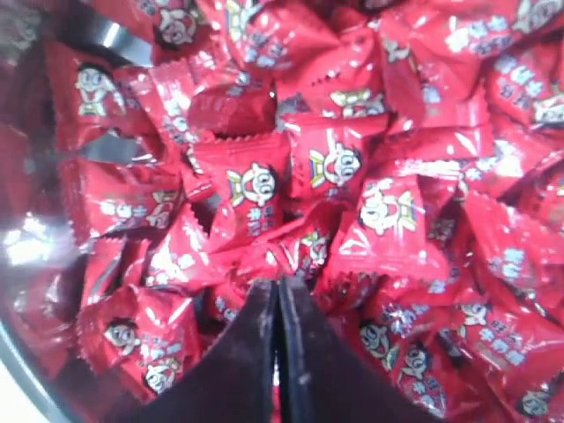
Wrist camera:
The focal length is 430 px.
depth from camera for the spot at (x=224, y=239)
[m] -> Approx. 0.129 m
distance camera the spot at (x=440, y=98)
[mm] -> Approx. 111 mm
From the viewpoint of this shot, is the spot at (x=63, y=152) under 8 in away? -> Yes
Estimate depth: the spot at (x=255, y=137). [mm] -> Approx. 128 mm
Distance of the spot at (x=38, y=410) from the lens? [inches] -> Approx. 5.6 in
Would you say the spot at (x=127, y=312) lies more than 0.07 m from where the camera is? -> Yes
